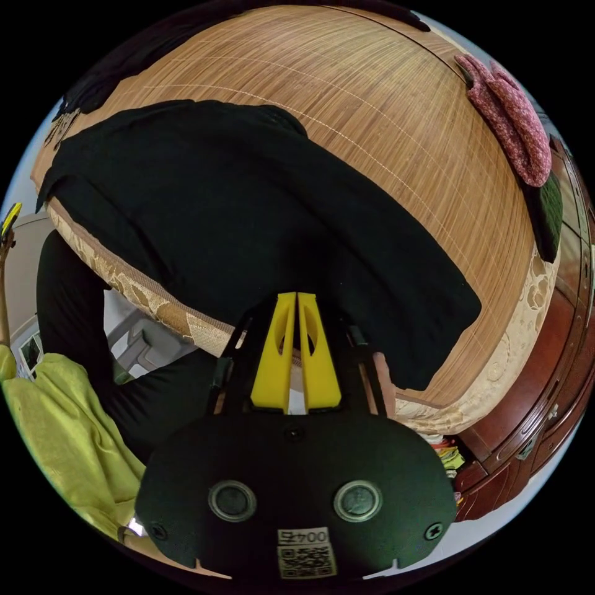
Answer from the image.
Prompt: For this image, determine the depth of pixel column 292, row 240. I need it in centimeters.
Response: 17.6

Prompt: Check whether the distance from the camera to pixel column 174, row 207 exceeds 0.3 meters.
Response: no

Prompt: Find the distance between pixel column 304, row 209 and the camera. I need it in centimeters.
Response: 16.7

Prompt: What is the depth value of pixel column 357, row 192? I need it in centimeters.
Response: 15.9

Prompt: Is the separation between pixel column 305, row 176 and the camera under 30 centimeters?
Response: yes

